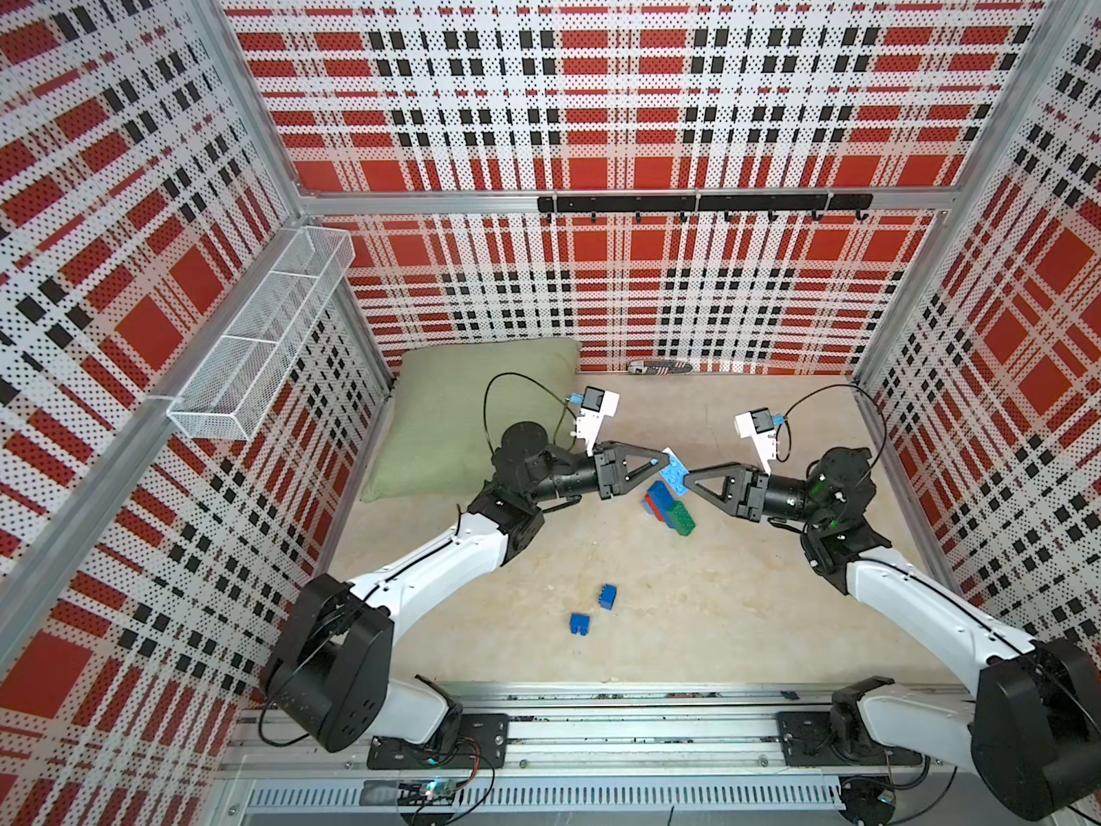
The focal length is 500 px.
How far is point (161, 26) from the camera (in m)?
0.66
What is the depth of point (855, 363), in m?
1.24
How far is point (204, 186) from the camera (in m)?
0.72
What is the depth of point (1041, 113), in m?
0.77
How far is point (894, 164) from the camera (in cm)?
88.7
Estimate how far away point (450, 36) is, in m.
0.74
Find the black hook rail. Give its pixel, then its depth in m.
(548, 204), 0.896 m
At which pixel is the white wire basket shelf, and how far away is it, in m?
(231, 386), 0.706 m
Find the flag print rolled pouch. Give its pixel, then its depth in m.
(640, 365), 1.230 m
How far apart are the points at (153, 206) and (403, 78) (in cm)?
39.3
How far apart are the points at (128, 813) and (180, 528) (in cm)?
33.1
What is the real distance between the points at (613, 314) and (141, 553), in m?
0.90
